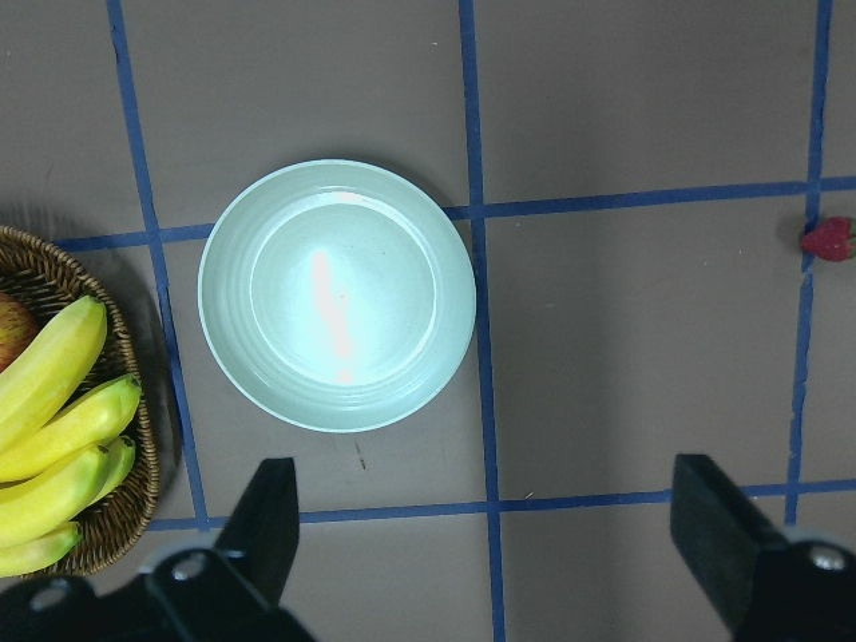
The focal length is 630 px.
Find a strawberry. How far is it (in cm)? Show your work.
Position in the image: (831, 241)
Edge pixels: (828, 218), (828, 260)
Span in the image = 260 − 218 = 42 px
True span ≈ 3.0 cm
Distance = focal length × true span / span in the image = 630 × 3.0 / 42 = 45.0 cm
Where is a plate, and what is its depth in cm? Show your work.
Position in the image: (337, 288)
Edge pixels: (198, 296), (474, 296)
Span in the image = 474 − 198 = 276 px
True span ≈ 19.3 cm
Distance = focal length × true span / span in the image = 630 × 19.3 / 276 = 44.1 cm
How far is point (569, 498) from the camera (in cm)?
50.0
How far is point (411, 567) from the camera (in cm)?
51.6
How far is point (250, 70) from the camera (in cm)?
43.0
